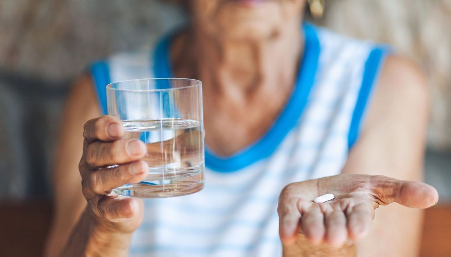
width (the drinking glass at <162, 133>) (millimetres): 64
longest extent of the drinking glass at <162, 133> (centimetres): 9.5
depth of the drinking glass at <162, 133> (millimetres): 568
